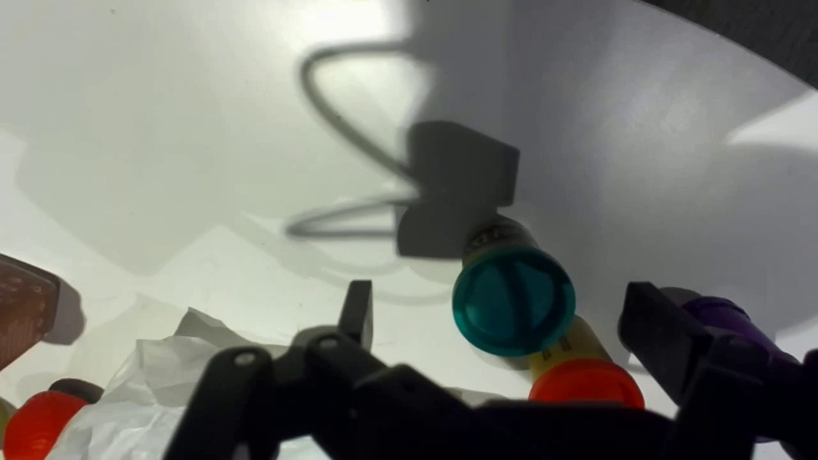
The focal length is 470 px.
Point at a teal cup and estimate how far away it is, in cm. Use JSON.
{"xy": [512, 300], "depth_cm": 20.3}
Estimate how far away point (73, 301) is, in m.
0.278
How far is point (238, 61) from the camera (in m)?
0.214
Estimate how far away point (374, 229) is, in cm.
24.7
